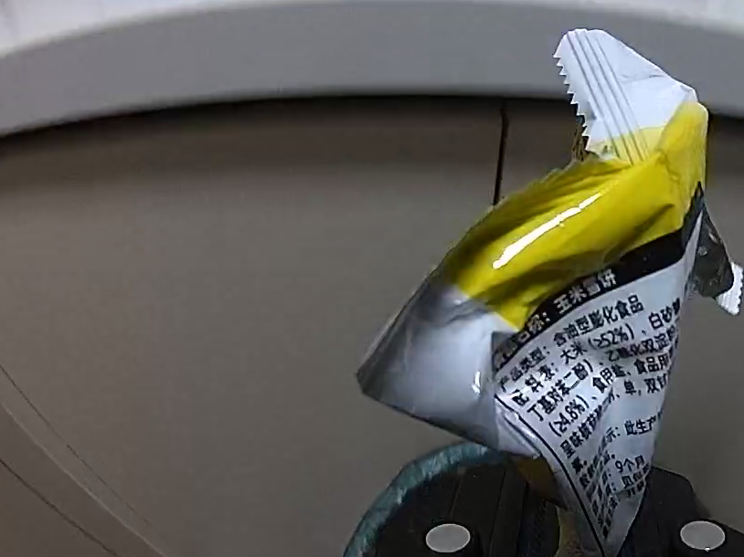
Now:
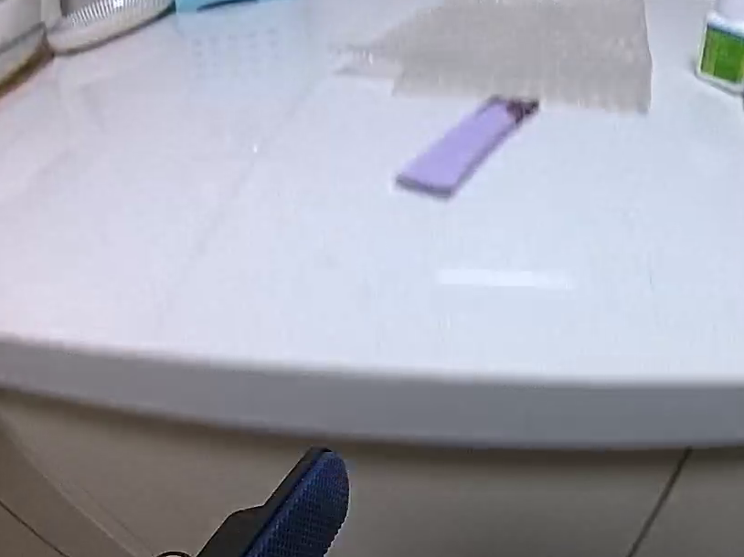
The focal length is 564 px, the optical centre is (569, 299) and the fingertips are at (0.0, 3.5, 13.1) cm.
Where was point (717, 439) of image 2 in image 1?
[516, 86]
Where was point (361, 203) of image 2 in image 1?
out of view
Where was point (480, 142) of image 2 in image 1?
out of view
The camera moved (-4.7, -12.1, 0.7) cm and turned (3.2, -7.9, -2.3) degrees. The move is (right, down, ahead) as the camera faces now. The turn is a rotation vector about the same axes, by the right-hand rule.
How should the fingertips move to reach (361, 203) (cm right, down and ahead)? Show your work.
Same point in image 1: out of view, so can't triangulate
Depth by eye ≈ 21.7 cm
Right of the camera ≈ -8.5 cm
Down from the camera ≈ -4.0 cm
Offset = (right, down, depth) - fingertips = (-8.5, -4.0, 21.7) - (0.0, 3.5, 13.1) = (-8.5, -7.5, 8.6) cm
Would closing now pinch that exact spot? no
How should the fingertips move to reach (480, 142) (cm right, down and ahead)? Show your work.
Same point in image 1: out of view, so can't triangulate
Depth by eye ≈ 26.0 cm
Right of the camera ≈ -4.3 cm
Down from the camera ≈ -7.5 cm
Offset = (right, down, depth) - fingertips = (-4.3, -7.5, 26.0) - (0.0, 3.5, 13.1) = (-4.3, -11.0, 12.9) cm
Would closing now pinch that exact spot? no
